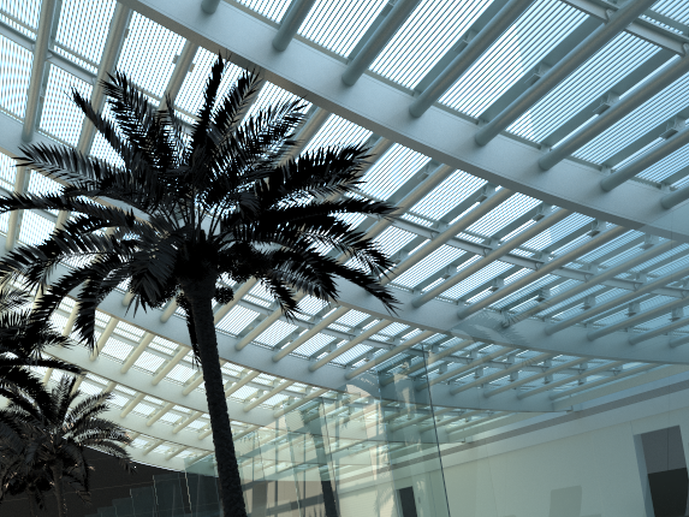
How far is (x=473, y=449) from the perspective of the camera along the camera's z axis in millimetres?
9281

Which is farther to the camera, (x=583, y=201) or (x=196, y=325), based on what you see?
(x=583, y=201)

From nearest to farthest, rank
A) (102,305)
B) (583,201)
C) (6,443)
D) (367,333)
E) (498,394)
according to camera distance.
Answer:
(498,394) → (583,201) → (367,333) → (102,305) → (6,443)

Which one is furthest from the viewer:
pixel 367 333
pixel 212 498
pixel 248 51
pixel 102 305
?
pixel 102 305

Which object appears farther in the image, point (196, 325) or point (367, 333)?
point (367, 333)

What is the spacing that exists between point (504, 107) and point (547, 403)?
6.80m

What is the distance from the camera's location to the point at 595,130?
1362 cm

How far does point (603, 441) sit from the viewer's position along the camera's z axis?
24.8 ft

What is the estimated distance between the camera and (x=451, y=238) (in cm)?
1763

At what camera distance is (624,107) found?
13088 mm

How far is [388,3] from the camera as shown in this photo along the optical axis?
41.7 ft

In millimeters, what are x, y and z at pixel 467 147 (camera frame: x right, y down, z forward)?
(1567, -1375, 14381)

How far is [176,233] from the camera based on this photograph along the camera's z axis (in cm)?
1180

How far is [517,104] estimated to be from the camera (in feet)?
44.3

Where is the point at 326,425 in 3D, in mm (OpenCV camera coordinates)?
(-204, 1976, 12571)

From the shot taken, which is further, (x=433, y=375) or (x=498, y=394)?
(x=433, y=375)

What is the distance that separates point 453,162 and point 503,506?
6.46 m

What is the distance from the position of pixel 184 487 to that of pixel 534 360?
12849mm

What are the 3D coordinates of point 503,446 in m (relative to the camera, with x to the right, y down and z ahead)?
(1.34, 1.56, 8.81)

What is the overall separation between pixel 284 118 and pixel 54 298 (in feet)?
11.9

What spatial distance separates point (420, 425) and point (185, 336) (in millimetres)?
15668

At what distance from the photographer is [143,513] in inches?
886

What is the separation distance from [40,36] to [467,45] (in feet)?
20.4
